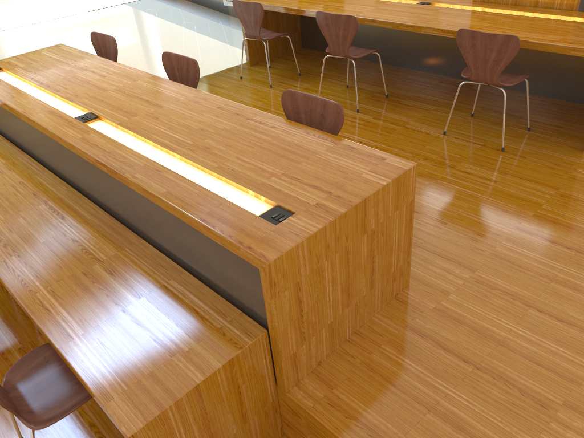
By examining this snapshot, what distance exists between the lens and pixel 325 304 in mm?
1783

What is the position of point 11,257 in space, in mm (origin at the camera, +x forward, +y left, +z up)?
(2139, 1186, -163)

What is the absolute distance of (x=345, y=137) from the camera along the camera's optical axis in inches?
137

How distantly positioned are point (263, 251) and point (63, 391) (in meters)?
0.96

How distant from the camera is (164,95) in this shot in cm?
271

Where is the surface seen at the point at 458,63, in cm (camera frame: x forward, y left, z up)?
(415, -137, 128)

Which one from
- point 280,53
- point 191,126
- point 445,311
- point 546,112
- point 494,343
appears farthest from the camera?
point 280,53

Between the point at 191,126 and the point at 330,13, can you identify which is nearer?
the point at 191,126

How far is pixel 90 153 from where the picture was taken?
219 cm

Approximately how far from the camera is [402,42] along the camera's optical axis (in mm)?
4442

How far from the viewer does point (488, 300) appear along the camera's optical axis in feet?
6.91

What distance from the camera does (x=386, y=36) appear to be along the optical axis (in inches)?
179

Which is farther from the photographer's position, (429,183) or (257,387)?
(429,183)

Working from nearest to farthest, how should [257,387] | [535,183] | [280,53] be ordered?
1. [257,387]
2. [535,183]
3. [280,53]

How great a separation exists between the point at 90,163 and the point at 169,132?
38 cm

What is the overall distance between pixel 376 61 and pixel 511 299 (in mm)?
3201

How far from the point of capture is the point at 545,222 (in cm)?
251

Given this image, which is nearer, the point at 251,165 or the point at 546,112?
the point at 251,165

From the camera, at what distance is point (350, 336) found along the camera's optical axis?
79.0 inches

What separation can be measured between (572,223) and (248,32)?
3.04m

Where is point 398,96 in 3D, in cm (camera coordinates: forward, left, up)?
(401, -84, 97)

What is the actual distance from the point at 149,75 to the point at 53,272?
4.81 ft

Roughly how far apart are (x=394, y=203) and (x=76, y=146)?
1.42 m
